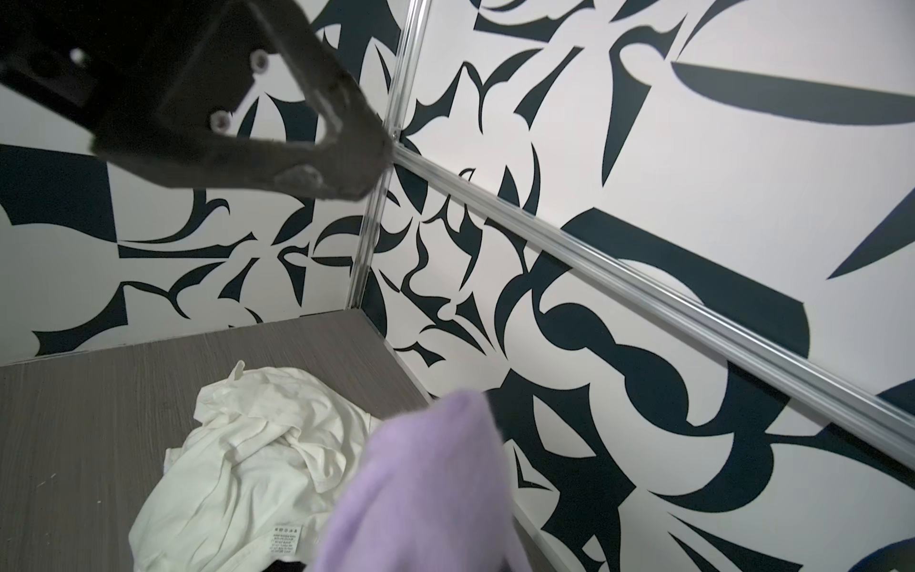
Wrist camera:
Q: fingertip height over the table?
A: 417mm
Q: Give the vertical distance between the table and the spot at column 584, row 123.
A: 547mm
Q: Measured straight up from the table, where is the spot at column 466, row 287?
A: 237mm
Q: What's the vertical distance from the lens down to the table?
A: 502mm
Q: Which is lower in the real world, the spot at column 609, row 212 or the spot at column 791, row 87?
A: the spot at column 609, row 212
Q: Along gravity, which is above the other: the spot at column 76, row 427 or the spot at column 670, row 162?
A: the spot at column 670, row 162
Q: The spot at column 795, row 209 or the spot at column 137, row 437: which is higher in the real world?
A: the spot at column 795, row 209
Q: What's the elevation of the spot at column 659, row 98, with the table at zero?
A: 592mm
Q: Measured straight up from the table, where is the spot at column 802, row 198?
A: 541mm
